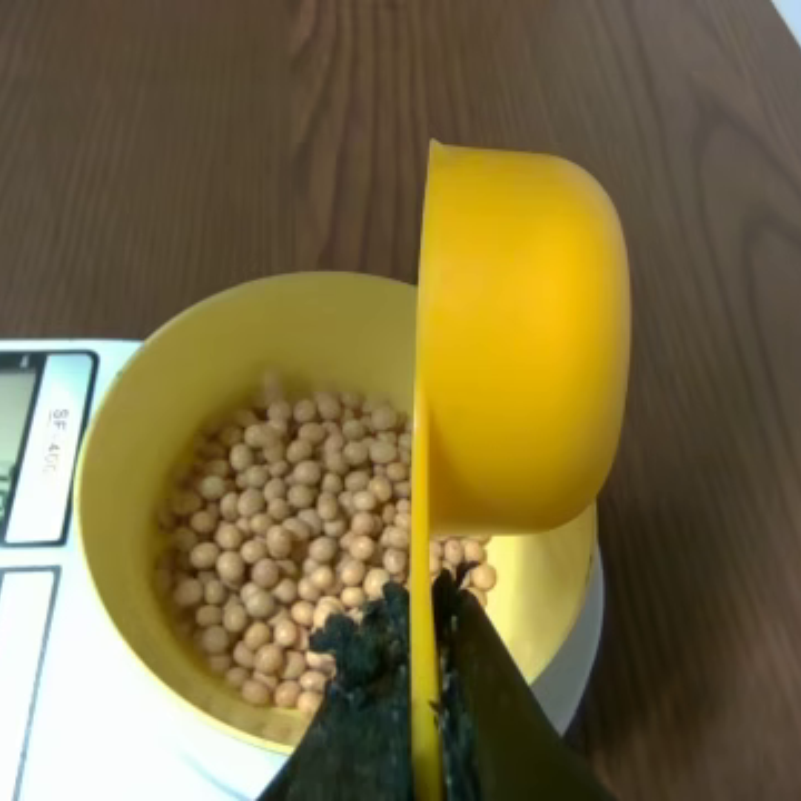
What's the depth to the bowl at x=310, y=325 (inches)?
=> 8.0 in
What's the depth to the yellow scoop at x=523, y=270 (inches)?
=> 4.0 in
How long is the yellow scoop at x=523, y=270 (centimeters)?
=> 5.9 cm
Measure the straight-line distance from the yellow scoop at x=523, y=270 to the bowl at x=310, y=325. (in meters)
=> 0.112 m
